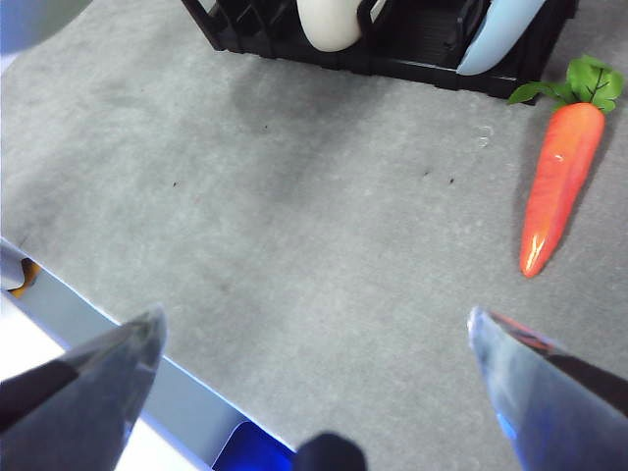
What's the camera depth reading for the point at <459, 346>? Reply in plain English. Depth: 0.327 m.
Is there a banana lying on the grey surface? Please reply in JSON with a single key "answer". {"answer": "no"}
What's the 3D distance the point at <557, 186> to the point at <381, 130>? Reply in plain English. It's about 0.171 m.
Need to know the nearer one: the point at <186, 242> or the point at <557, 186>. Reply in plain English. It's the point at <557, 186>.
How much is the distance from the point at <186, 242> to the point at <80, 449>? Reply in plain English. That's roughly 0.372 m.
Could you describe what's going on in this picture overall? A camera mounted near a gripper looks down on a mottled grey surface, with the blurry gripper fingers showing at the bottom corners. An orange-red carrot with green leaves lies on the right, and a black rack holding a white item and a light-blue one stands along the top. At the lower left, the surface ends at a pale edge, with something bright blue just beyond it.
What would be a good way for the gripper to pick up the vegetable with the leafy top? Close the fingers gently across the middle of its orange body, from its two long sides, keeping clear of the leaves.
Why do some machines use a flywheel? A flywheel stores rotational energy, which helps keep a machine's speed steady.
